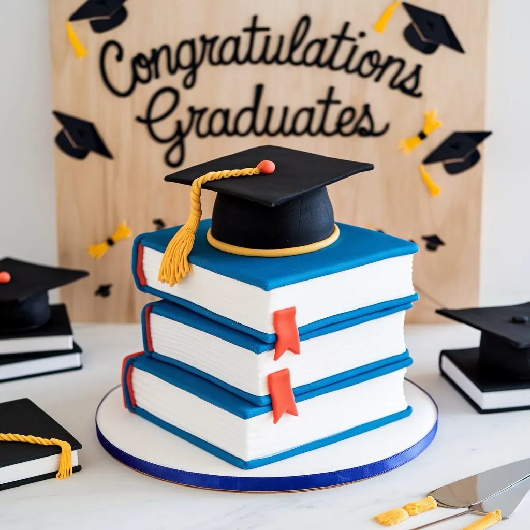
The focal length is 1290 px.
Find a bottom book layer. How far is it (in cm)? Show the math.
Pixel: (254, 422)
Endpoints: (127, 405), (409, 413)
Size in the image = sqrt((409 - 127)^2 + (413 - 405)^2) = 282 px
Actual size: about 26.8 cm
Distance from the camera = focal length * actual size / size in the image = 1290 * 26.8 / 282 = 122.6 cm
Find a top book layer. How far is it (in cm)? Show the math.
Pixel: (283, 281)
Endpoints: (136, 281), (410, 279)
Size in the image = sqrt((410 - 136)^2 + (281 - 279)^2) = 274 px
Actual size: about 25.5 cm
Distance from the camera = focal length * actual size / size in the image = 1290 * 25.5 / 274 = 120.1 cm
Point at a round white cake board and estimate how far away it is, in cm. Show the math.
Pixel: (276, 475)
Endpoints: (109, 451), (427, 446)
Size in the image = sqrt((427 - 109)^2 + (451 - 446)^2) = 318 px
Actual size: about 29.7 cm
Distance from the camera = focal length * actual size / size in the image = 1290 * 29.7 / 318 = 120.5 cm
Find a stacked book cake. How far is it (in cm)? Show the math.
Pixel: (270, 313)
Endpoints: (249, 467), (291, 151)
Size in the image = sqrt((291 - 249)^2 + (467 - 151)^2) = 319 px
Actual size: about 29.8 cm
Distance from the camera = focal length * actual size / size in the image = 1290 * 29.8 / 319 = 120.5 cm
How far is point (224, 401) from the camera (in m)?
1.186
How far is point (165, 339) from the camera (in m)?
1.273
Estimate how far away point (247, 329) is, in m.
1.168
